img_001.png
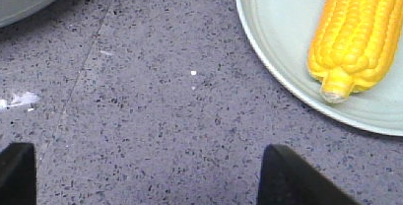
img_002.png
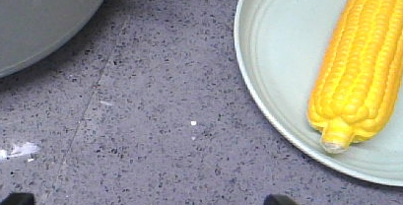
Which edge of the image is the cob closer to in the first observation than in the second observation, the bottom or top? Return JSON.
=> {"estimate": "top"}
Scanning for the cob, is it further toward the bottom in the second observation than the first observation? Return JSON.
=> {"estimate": "yes"}
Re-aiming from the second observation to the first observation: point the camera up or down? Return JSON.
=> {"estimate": "down"}
